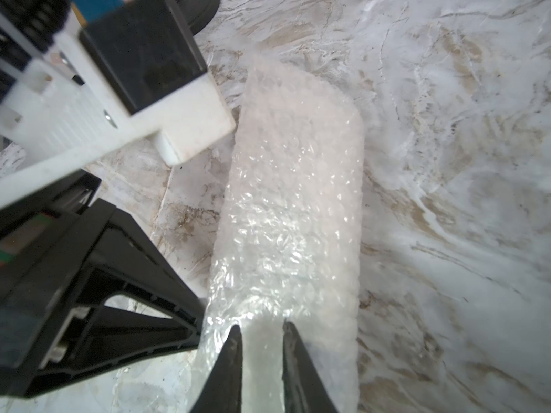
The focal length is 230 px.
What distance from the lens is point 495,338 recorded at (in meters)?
0.130

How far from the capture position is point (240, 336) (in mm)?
86

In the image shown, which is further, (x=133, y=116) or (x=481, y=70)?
(x=481, y=70)

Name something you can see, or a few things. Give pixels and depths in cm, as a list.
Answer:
- wrap (290,200): 12.9 cm

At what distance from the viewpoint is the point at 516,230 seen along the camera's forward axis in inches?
5.72

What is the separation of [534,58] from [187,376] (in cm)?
33.0

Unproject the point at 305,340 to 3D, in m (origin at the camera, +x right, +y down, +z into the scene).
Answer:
(0.013, 0.056, 0.104)

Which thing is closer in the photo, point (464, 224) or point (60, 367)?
point (60, 367)

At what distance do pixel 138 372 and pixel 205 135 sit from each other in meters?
0.183

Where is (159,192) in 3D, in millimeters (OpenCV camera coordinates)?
(-118, -14, 229)

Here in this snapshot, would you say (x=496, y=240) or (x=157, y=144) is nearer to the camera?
(x=157, y=144)

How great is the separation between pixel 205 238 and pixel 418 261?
157mm

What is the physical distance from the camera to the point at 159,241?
0.680ft

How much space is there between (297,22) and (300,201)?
238 mm

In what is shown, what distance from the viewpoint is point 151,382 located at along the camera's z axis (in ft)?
0.541

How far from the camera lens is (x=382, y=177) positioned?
176 millimetres

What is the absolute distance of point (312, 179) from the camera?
138 mm

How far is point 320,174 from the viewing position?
14.1 centimetres
